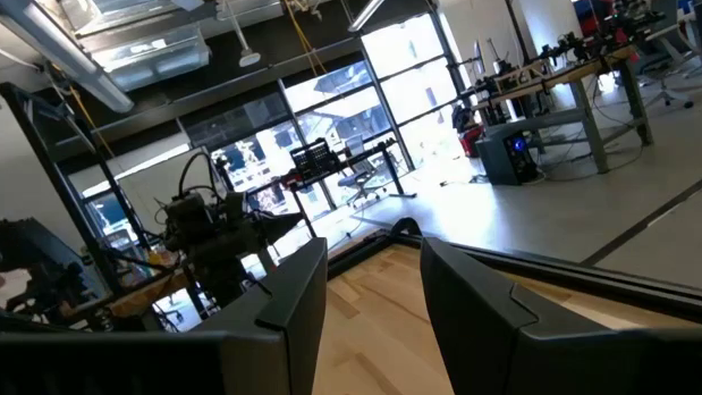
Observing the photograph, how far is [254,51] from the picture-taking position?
4.794 m

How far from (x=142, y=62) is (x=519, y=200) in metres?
4.153

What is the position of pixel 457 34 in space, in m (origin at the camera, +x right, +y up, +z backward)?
(1.445, 2.209, -5.010)

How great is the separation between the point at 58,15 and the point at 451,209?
3.988 meters

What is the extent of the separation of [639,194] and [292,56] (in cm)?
408.5

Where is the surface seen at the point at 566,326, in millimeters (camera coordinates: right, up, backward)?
(35, -21, -61)

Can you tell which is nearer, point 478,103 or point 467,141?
point 478,103

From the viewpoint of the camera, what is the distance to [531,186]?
3.459m

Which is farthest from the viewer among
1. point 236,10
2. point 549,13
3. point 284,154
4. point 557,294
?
point 284,154

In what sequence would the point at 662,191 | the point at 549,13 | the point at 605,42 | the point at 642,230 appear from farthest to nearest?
1. the point at 549,13
2. the point at 605,42
3. the point at 662,191
4. the point at 642,230

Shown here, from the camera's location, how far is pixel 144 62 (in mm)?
4046

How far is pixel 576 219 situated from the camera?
2.505 meters

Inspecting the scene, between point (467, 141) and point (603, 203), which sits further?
point (467, 141)

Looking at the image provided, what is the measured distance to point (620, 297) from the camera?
0.378 m

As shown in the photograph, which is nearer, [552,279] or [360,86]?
[552,279]

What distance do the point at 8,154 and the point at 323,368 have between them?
13.961 ft

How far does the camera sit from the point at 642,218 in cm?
218.4

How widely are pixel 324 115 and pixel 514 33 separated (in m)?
2.500

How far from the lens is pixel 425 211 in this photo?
4.051 m

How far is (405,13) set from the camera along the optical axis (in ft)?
17.085

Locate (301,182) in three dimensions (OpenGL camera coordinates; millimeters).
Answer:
(-624, 191, -4616)

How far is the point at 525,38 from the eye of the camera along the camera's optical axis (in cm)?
420.6

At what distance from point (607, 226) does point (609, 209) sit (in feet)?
0.863
